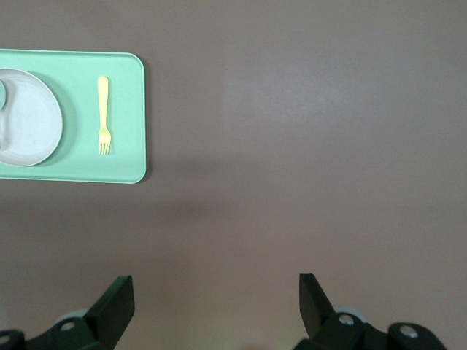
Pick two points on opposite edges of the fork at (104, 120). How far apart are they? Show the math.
Actual span ≈ 16.0 cm
Edge pixels: (103, 76), (105, 154)
Apparent span = √((105 - 103)² + (154 - 76)²) = 78 px
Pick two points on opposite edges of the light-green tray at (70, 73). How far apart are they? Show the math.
Actual span ≈ 26.6 cm
Edge pixels: (70, 180), (74, 51)
Apparent span = √((74 - 70)² + (180 - 51)²) = 129 px
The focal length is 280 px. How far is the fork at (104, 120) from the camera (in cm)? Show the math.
Depth = focal length · actual span / apparent span = 280 · 16.0 / 78 = 57.4 cm
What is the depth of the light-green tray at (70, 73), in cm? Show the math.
Depth = focal length · actual span / apparent span = 280 · 26.6 / 129 = 57.7 cm
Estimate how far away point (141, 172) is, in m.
0.60
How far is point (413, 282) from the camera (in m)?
0.63
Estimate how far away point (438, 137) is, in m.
0.57
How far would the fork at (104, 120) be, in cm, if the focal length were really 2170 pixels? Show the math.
Depth = focal length · actual span / apparent span = 2170 · 16.0 / 78 = 445.1 cm
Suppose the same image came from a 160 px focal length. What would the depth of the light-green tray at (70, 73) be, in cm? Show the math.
Depth = focal length · actual span / apparent span = 160 · 26.6 / 129 = 33.0 cm
